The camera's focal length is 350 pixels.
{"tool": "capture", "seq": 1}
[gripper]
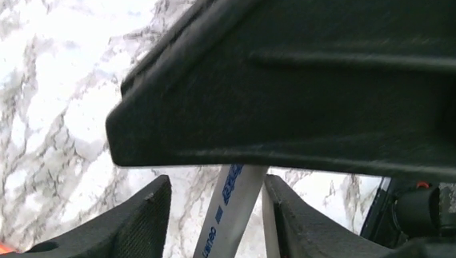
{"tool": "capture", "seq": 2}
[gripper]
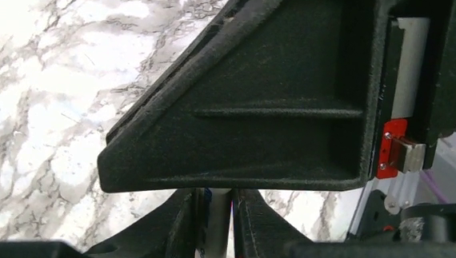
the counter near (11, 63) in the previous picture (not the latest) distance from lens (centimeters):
33.5
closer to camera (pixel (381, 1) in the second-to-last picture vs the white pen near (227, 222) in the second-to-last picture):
pixel (381, 1) in the second-to-last picture
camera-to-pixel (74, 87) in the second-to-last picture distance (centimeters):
35.0
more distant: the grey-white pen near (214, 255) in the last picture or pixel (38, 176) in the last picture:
pixel (38, 176) in the last picture
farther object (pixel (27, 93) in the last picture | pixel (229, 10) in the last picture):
pixel (27, 93) in the last picture
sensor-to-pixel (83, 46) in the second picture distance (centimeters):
43.2
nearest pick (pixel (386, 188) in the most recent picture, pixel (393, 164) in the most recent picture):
pixel (393, 164) in the most recent picture
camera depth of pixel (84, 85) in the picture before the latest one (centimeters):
35.4
